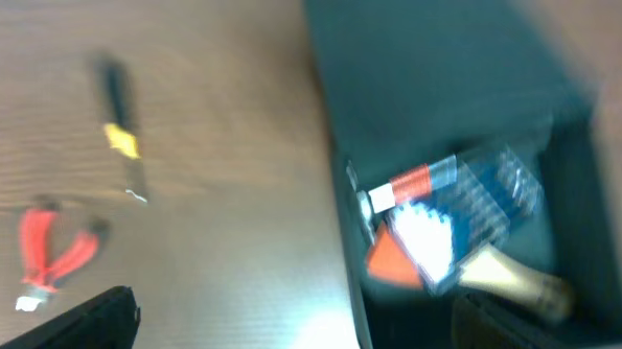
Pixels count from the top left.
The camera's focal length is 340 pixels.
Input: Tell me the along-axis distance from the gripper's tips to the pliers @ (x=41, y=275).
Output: Approximately 19.4 cm.
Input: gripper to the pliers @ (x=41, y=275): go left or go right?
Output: Left!
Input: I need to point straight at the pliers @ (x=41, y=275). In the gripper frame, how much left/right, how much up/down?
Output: Left by 25.7 cm, then down by 15.5 cm.
